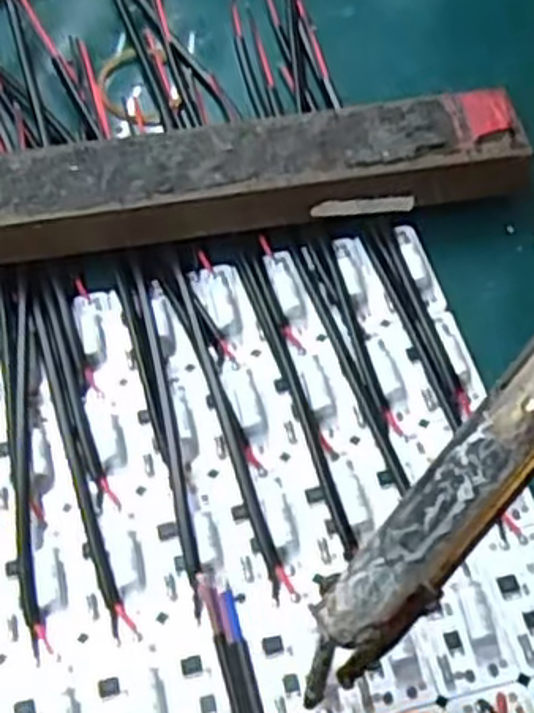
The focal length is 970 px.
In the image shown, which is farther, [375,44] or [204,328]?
[375,44]

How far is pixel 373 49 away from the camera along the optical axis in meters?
0.36

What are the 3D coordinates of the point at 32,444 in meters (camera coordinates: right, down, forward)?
(-0.064, 0.023, 0.268)

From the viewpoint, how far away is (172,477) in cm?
26.4

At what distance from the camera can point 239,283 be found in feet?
0.98

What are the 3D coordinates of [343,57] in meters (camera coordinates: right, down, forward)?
(0.029, -0.113, 0.358)

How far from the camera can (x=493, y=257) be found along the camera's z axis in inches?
11.85

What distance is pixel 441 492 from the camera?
19.2cm

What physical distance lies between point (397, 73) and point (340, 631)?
22.1 centimetres

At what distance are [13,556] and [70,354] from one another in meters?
0.06

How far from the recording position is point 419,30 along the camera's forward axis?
0.37m

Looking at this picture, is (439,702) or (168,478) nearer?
(439,702)

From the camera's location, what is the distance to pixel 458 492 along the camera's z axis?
19.0 centimetres

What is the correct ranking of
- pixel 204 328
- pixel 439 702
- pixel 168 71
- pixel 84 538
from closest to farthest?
1. pixel 439 702
2. pixel 84 538
3. pixel 204 328
4. pixel 168 71

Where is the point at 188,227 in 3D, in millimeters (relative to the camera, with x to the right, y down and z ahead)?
(-24, -40, 297)

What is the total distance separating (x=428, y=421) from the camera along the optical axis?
0.27m

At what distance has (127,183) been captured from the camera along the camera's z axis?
0.29 meters

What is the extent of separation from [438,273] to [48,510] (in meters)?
0.13

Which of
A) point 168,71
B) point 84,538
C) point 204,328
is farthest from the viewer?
point 168,71

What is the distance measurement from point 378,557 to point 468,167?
0.472 ft

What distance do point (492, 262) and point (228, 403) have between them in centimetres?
9.4

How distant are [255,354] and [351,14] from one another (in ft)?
0.53

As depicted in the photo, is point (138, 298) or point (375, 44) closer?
point (138, 298)
